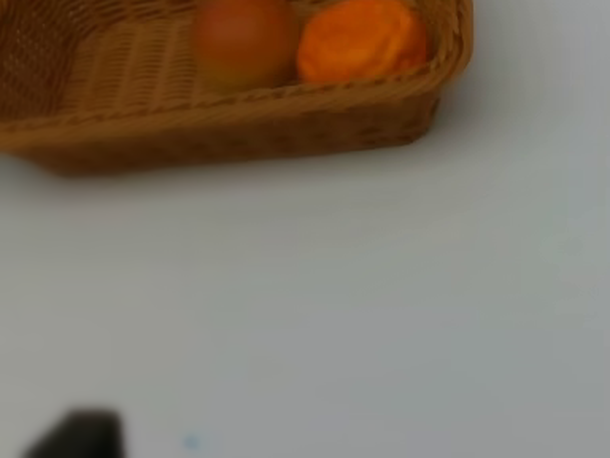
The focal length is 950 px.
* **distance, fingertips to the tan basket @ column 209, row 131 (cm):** 40.8
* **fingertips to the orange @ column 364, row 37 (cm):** 41.4
